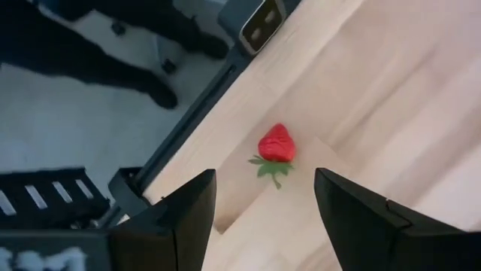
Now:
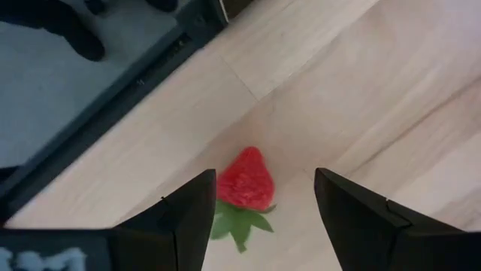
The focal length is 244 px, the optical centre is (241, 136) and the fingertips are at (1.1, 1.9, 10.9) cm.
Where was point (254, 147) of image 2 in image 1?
[279, 123]
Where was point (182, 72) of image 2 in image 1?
[232, 89]
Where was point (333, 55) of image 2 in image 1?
[324, 60]
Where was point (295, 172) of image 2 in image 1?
[310, 136]
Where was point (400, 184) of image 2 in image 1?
[388, 138]
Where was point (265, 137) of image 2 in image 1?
[286, 116]
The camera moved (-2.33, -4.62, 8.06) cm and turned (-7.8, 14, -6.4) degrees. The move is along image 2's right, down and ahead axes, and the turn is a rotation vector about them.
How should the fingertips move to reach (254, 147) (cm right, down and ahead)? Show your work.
Match in image 1: (279, 123)
Lens distortion: small
Without the rotation = (279, 123) rotated by (7.8, -14, 6.4) degrees = (222, 90)
Parallax in y = 90 - 147 = -57 px
Pixels from centre = 90 - 136 = -46 px
Depth = (focal length × move down - pixels from centre × move ahead) / parallax = (244 × (-4.62) - (-46) × 8.06) / (-57) = (-1127.28 - (-370.76)) / (-57) = -756.52 / (-57) = 13.3 cm
Right of the camera = (x - centre x) × depth / focal length = (254 - 241) × 13.3 / 244 = 0.7 cm
Down from the camera = (y - centre y) × depth / focal length = (147 - 136) × 13.3 / 244 = 0.6 cm
Offset = (right, down, depth) - fingertips = (0.7, 0.6, 13.3) - (1.1, 1.9, 10.9) = (-0.4, -1.3, 2.4) cm
Between the fingers? no
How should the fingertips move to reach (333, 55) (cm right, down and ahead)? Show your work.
Match in image 1: (324, 60)
Lens distortion: small
Without the rotation = (324, 60) rotated by (7.8, -14, 6.4) degrees = (273, 34)
Parallax in x = 273 - 333 = -60 px
Pixels from centre = 273 - 241 = 32 px
Depth = (focal length × move right - pixels from centre × move ahead) / parallax = (244 × (-2.33) - 32 × 8.06) / (-60) = (-568.52 - 257.92) / (-60) = -826.44 / (-60) = 13.8 cm
Right of the camera = (x - centre x) × depth / focal length = (333 - 241) × 13.8 / 244 = 5.2 cm
Down from the camera = (y - centre y) × depth / focal length = (55 - 136) × 13.8 / 244 = -4.6 cm
Offset = (right, down, depth) - fingertips = (5.2, -4.6, 13.8) - (1.1, 1.9, 10.9) = (4.1, -6.5, 2.9) cm
Between the fingers? no
